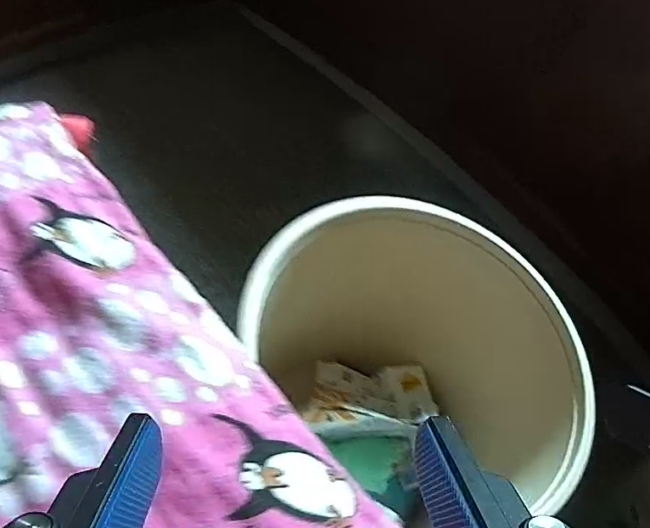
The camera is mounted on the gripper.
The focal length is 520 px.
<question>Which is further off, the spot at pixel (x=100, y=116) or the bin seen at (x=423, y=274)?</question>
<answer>The spot at pixel (x=100, y=116).</answer>
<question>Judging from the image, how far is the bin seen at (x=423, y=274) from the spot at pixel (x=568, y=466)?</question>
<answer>20.8 cm.</answer>
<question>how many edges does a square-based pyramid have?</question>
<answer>8 edges</answer>
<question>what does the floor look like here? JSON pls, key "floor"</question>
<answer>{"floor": "dark, smooth surface"}</answer>
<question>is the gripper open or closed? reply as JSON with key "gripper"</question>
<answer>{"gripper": "open"}</answer>
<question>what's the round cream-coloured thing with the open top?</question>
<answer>a trash bin</answer>
